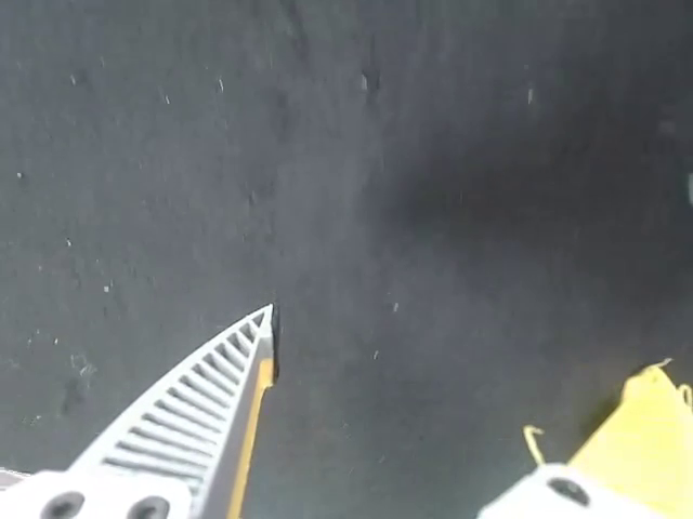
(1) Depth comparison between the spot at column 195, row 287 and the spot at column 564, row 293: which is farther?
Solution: the spot at column 195, row 287
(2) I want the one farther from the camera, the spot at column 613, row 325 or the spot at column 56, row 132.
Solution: the spot at column 56, row 132
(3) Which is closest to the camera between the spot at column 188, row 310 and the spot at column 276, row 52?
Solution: the spot at column 276, row 52
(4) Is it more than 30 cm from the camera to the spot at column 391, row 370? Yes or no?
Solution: no
